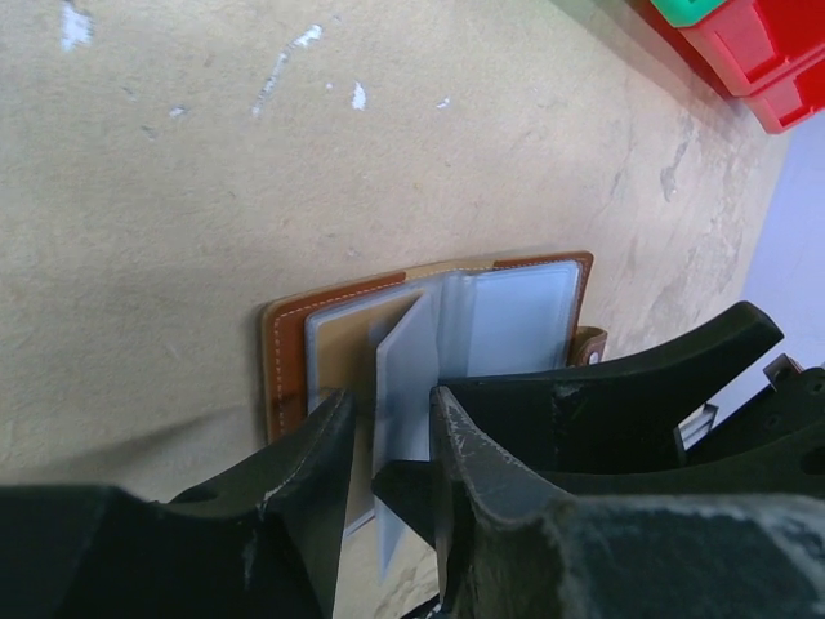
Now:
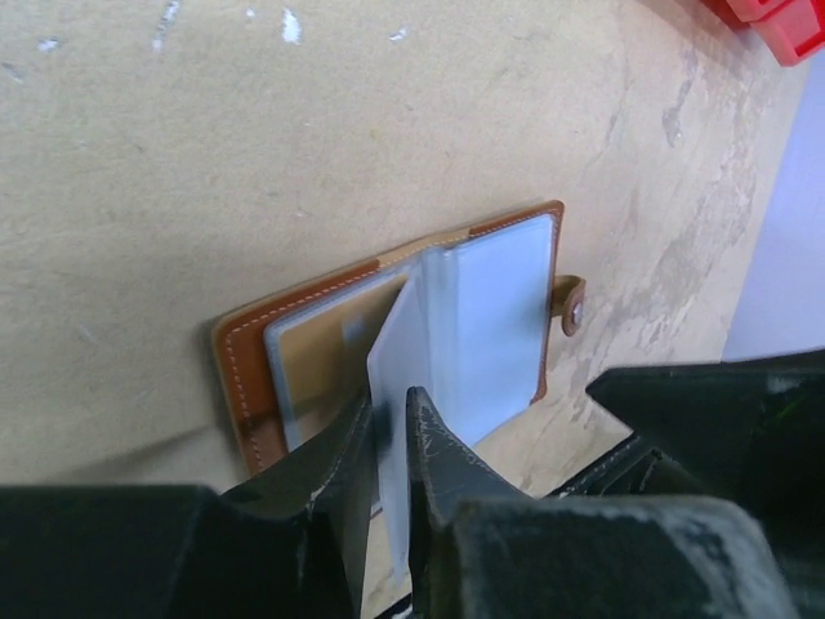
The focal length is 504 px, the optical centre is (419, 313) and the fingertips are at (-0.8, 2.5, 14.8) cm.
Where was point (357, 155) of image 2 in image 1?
[402, 204]
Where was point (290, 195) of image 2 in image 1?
[345, 237]
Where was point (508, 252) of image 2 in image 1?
[527, 290]
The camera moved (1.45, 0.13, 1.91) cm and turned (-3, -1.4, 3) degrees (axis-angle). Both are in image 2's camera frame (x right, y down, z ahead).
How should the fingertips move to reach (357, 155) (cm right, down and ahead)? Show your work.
In image 1: (402, 204)
Lens distortion: small
Without the rotation = (402, 204) rotated by (3, 1.4, -3) degrees = (408, 177)
Disparity in x = 408 − 357 = 51 px
Pixels from centre = 408 − 419 = -11 px
Depth = (focal length × move right − pixels from centre × move ahead) ÷ disparity = (504 × 1.45 − (-11) × 1.91) ÷ 51 = (730.8 − (-21.01)) ÷ 51 = 751.81 ÷ 51 = 14.7 cm
Right of the camera = (x − centre x) × depth ÷ focal length = (357 − 419) × 14.7 ÷ 504 = -1.8 cm
Down from the camera = (y − centre y) × depth ÷ focal length = (155 − 313) × 14.7 ÷ 504 = -4.6 cm
Offset = (right, down, depth) − fingertips = (-1.8, -4.6, 14.7) − (-0.8, 2.5, 14.8) = (-1.0, -7.1, -0.1) cm
Is that point where the fingertips would close? no
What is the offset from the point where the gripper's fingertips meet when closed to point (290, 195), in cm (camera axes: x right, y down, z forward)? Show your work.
In image 1: (345, 237)
Lens distortion: small
Without the rotation = (345, 237) rotated by (3, 1.4, -3) degrees = (352, 214)
Disparity in x = 352 − 290 = 62 px
Pixels from centre = 352 − 419 = -67 px
Depth = (focal length × move right − pixels from centre × move ahead) ÷ disparity = (504 × 1.45 − (-67) × 1.91) ÷ 62 = (730.8 − (-127.97)) ÷ 62 = 858.77 ÷ 62 = 13.9 cm
Right of the camera = (x − centre x) × depth ÷ focal length = (290 − 419) × 13.9 ÷ 504 = -3.6 cm
Down from the camera = (y − centre y) × depth ÷ focal length = (195 − 313) × 13.9 ÷ 504 = -3.3 cm
Offset = (right, down, depth) − fingertips = (-3.6, -3.3, 13.9) − (-0.8, 2.5, 14.8) = (-2.8, -5.8, -0.9) cm
Is that point where the fingertips would close? no
